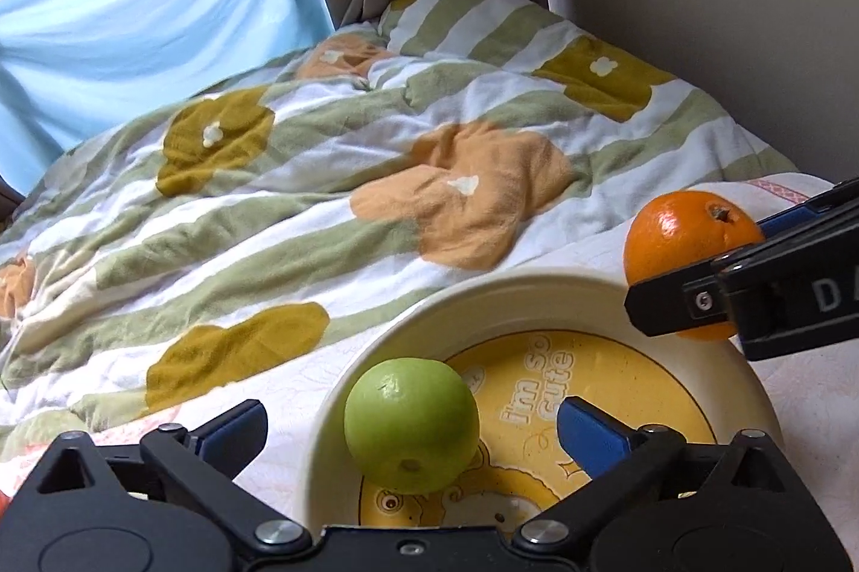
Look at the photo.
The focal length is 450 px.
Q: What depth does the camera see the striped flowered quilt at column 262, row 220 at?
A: About 59.8 centimetres.
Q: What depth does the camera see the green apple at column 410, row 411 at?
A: About 14.9 centimetres.
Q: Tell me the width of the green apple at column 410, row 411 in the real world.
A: About 4.9 centimetres.
